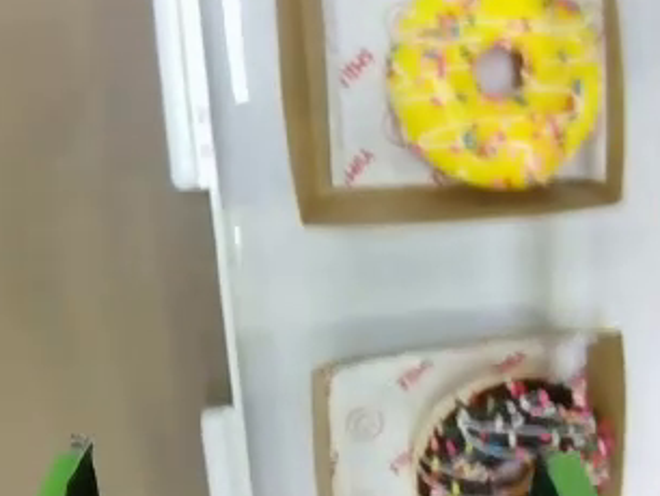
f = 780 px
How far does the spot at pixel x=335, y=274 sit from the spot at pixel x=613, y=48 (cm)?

16.0

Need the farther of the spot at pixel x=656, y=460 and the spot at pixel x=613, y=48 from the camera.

spot at pixel x=656, y=460

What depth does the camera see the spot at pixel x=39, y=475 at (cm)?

36.1

